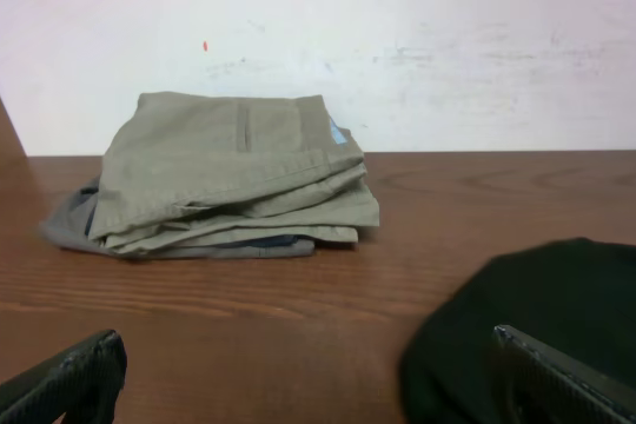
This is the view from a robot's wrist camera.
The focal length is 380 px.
Operator: How far does the dark fabric at <587, 293> sit from the gripper fingertips in millimeters? No need to be exact. Digits only.
Robot: 290
